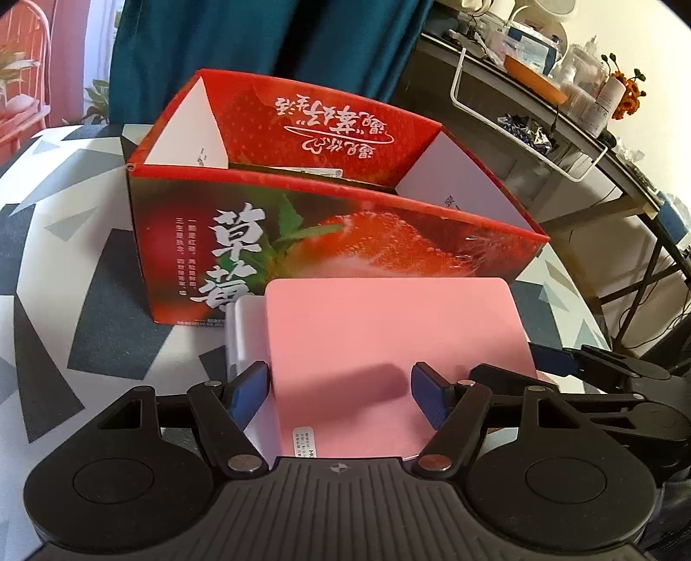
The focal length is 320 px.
**Question:** point <484, 87> or point <481, 319> nearer to camera
**Answer:** point <481, 319>

**Question:** Quick one: depth of point <193, 301> in inches?
**Answer:** ~7.9 inches

**Question:** In this picture, how far from the camera is point <448, 347> in inches?
**Answer:** ~6.9 inches

**Question:** camera to point <575, 373> distance pls
[inches]
**Answer:** ~7.2 inches

**Question:** What's the depth to point <432, 354> in inches?
**Answer:** ~6.7 inches

**Question:** How far off is point <314, 367> from whoever took this picture in inches?
**Answer:** ~6.0 inches

